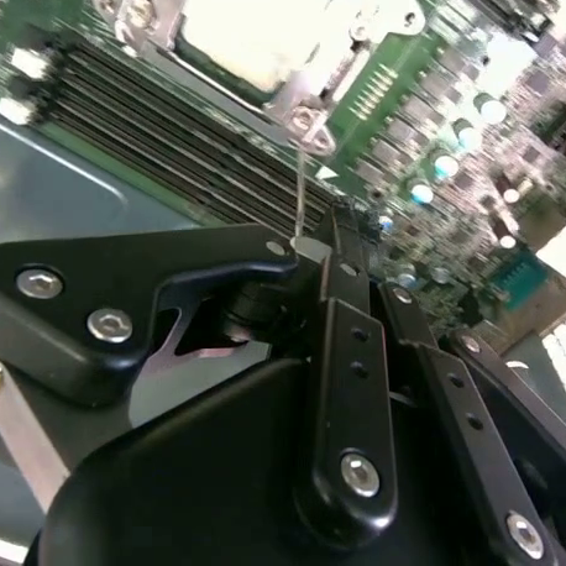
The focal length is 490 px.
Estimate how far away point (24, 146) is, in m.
0.20
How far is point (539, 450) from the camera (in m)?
0.09
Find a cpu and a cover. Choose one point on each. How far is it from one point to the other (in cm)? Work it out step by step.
Cpu: pixel (250, 24), depth ≈ 17.0 cm
Cover: pixel (329, 66), depth ≈ 17.9 cm
Gap in the image plane ≈ 3.0 cm
Depth gap = 17.9 − 17.0 = 0.9 cm
Distance = √(gap in the image plane² + depth gap²) = √(3.0² + 0.9²) = 3.1 cm
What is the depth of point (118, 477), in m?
0.06
